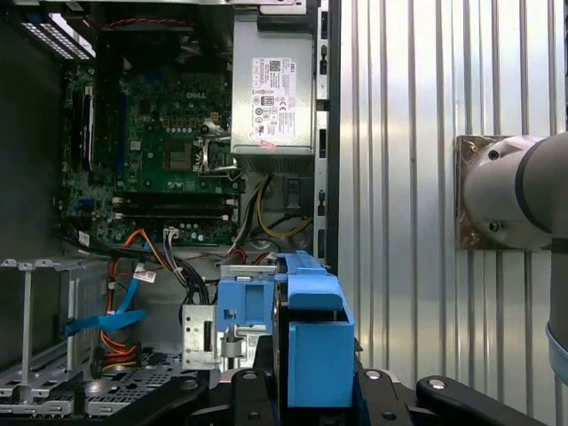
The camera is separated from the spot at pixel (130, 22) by 34 centimeters.
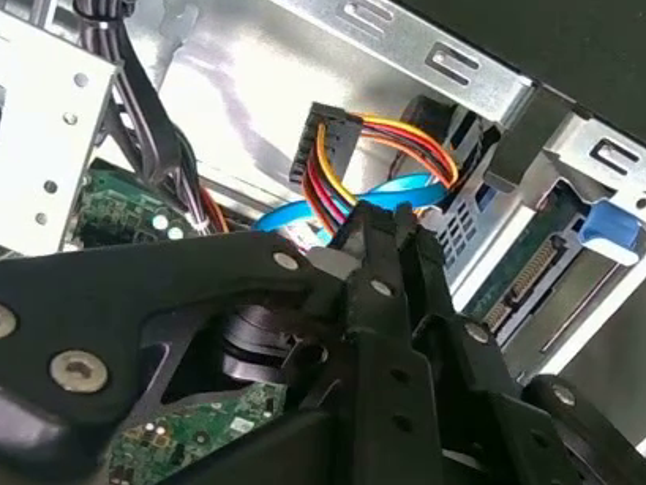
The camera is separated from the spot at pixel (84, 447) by 7 centimeters.
